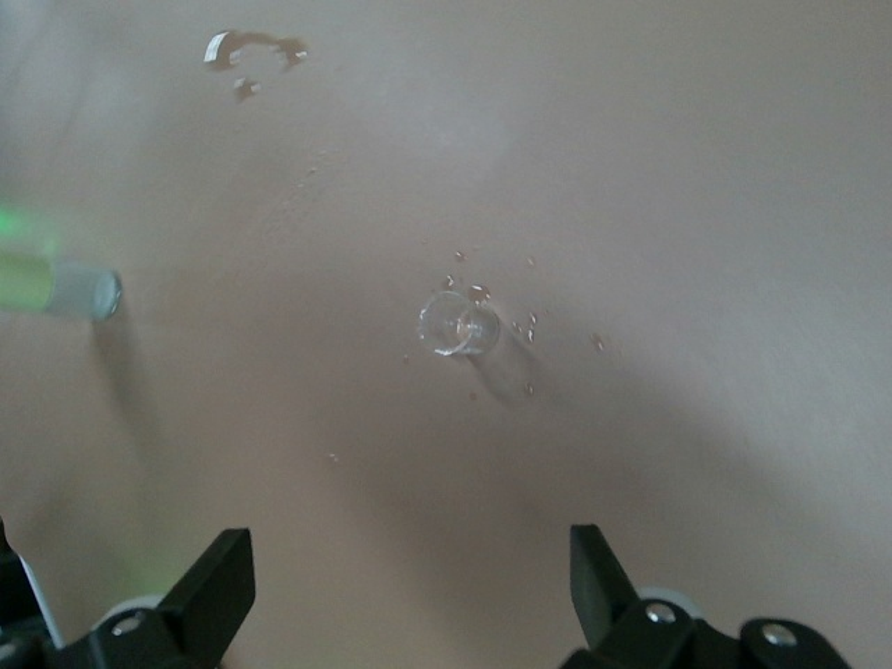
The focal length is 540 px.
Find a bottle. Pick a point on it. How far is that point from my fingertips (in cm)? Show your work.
Where the fingertips would meet: pixel (413, 533), depth ≈ 16.4 cm
Bottle: pixel (70, 289), depth ≈ 67.9 cm
Forward = object depth − fingertip depth = 67.9 − 16.4 = 51.5 cm
Right of the fingertips ≈ -47.0 cm
Down from the fingertips ≈ -12.0 cm
Straight-line distance = √(forward² + right² + down²) = √(51.5² + (-47.0)² + (-12.0)²) = 70.7 cm
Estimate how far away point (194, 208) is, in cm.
68.2
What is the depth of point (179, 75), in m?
0.72
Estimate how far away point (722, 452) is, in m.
0.40
